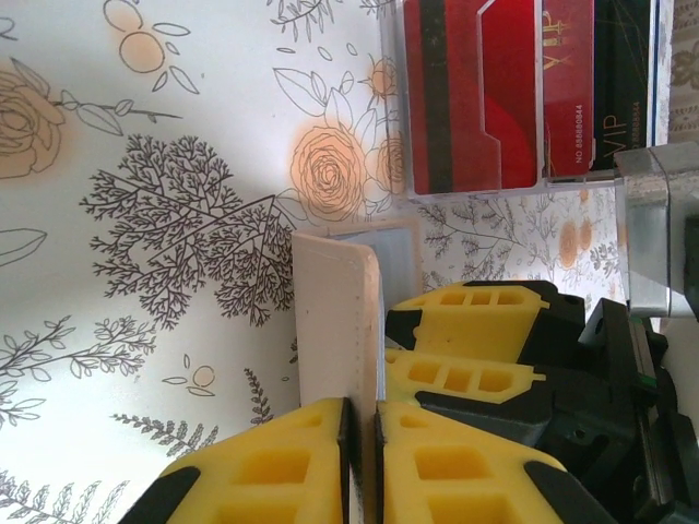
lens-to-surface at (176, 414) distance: 5.4 in
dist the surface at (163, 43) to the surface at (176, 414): 4.6 in
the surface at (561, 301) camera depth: 6.6 in
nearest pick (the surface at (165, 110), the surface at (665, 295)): the surface at (665, 295)
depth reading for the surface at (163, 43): 5.0 in
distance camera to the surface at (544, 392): 4.8 in
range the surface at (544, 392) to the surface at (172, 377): 4.5 in
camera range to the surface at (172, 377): 5.3 in
